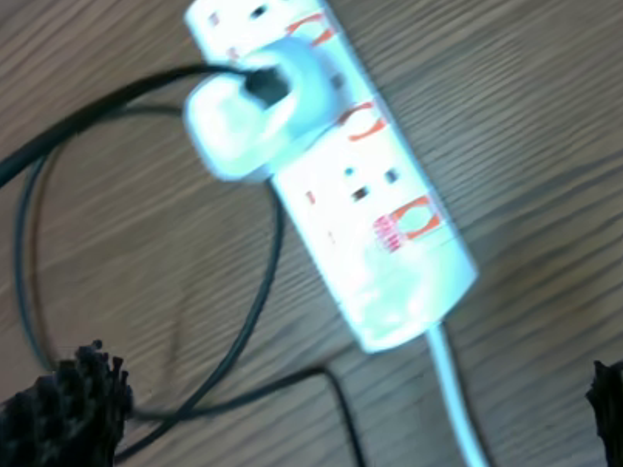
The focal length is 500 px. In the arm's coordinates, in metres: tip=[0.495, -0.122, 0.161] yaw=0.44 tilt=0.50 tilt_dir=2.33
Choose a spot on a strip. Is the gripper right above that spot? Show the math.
Strip: pixel (402, 289)
Spot straight below the gripper: (423, 288)
Gap right in the picture ≈ -0.009 m
Gap up in the picture ≈ -0.001 m
Picture right, in the arm's axes = (cos(yaw), sin(yaw)) = (cos(0.44), sin(0.44)) = (0.905, 0.426)
Picture up, in the arm's axes = (-sin(yaw), cos(yaw)) = (-0.426, 0.905)
Move = gap right × picture right + gap up × picture up = -0.009 × (0.905, 0.426) + (-0.001) × (-0.426, 0.905) = (-0.008, -0.005) m
Goal = tip + move = (0.495, -0.122) + (-0.008, -0.005) = (0.487, -0.127) m
Distance to move = √((-0.008)² + (-0.005)²) = 0.009 m
Lined up (within 0.02 m)? 0.009 < 0.02, so yes
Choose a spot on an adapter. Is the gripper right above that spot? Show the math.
Adapter: pixel (243, 119)
Spot straight below the gripper: (423, 288)
Gap right in the picture ≈ -0.079 m
Gap up in the picture ≈ 0.077 m
Picture right, in the arm's axes = (cos(yaw), sin(yaw)) = (cos(0.44), sin(0.44)) = (0.905, 0.426)
Picture up, in the arm's axes = (-sin(yaw), cos(yaw)) = (-0.426, 0.905)
Move = gap right × picture right + gap up × picture up = -0.079 × (0.905, 0.426) + 0.077 × (-0.426, 0.905) = (-0.104, 0.036) m
Goal = tip + move = (0.495, -0.122) + (-0.104, 0.036) = (0.391, -0.086) m
Distance to move = √((-0.104)² + 0.036²) = 0.110 m
Lined up (within 0.02 m)? 0.110 ≥ 0.02, so no
